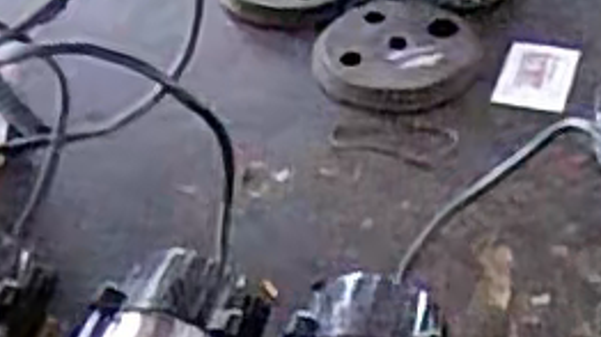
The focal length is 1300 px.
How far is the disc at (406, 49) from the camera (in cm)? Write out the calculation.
Edges: (311, 56), (481, 56)
True size ≈ 13.9 cm
Apparent size = 481 - 311 = 170 px
Distance from the camera = focal length · true size / apparent size = 1300 · 13.9 / 170 = 106.3 cm
